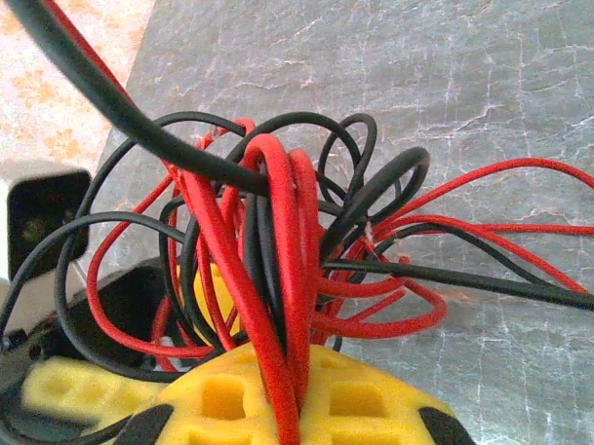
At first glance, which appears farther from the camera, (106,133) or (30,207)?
(106,133)

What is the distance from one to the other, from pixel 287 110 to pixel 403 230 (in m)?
0.151

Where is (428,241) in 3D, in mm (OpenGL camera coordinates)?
(69, -10, -200)

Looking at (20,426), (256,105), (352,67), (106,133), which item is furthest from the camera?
(106,133)

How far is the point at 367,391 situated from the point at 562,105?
170mm

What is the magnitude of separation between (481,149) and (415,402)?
162 mm

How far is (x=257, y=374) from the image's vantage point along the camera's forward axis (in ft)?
0.242

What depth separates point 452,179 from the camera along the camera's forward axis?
7.84 inches

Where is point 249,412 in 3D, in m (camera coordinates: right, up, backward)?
(-0.008, -0.031, -0.063)

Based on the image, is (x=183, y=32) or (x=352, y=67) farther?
(x=183, y=32)

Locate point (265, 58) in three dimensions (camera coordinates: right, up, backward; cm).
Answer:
(-2.8, 14.5, -33.6)

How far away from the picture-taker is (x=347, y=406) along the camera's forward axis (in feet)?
0.233

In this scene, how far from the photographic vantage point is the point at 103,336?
0.166 meters

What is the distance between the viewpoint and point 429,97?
218 millimetres

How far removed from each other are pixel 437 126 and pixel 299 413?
187 mm

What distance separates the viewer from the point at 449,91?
21.0 centimetres

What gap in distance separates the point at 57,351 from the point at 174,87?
37.4cm

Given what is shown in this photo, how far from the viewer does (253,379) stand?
0.072 meters

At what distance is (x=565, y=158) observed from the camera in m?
0.166

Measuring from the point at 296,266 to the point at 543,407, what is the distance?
0.155 metres

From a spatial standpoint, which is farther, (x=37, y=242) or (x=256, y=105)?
(x=256, y=105)

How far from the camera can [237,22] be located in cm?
38.2

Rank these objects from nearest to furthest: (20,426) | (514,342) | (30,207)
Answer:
(20,426) < (30,207) < (514,342)
